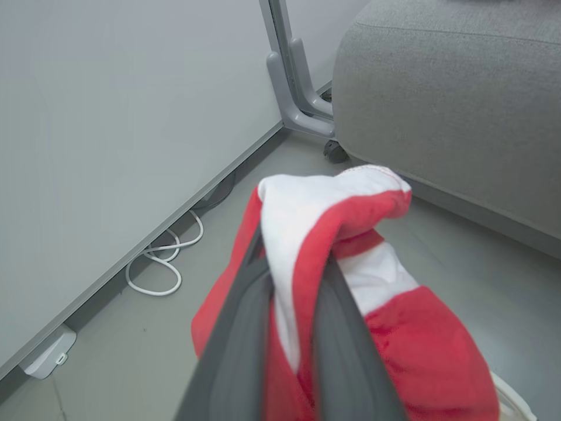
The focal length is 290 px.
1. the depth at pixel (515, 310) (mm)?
402 millimetres.
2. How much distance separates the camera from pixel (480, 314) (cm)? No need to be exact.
It's roughly 41 centimetres from the lens.
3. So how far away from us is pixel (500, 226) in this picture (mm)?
Roughly 408 millimetres.
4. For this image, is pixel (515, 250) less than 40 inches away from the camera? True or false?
True
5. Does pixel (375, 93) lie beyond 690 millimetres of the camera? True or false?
False
